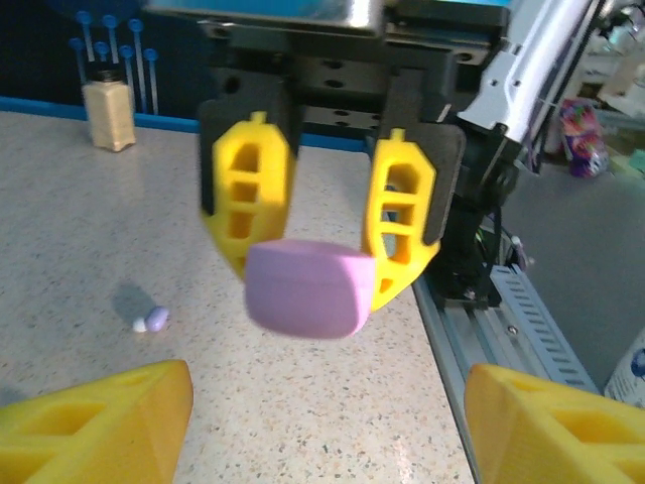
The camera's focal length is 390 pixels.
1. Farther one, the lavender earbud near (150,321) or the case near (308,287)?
The lavender earbud is deeper.
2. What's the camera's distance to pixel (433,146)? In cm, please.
12.0 centimetres or so.
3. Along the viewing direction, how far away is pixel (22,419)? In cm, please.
Approximately 6.5 centimetres.
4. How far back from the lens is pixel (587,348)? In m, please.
Around 0.367 metres.
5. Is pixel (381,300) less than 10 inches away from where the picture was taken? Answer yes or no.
yes
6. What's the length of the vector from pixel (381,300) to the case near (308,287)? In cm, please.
About 4.3 centimetres, straight-line.
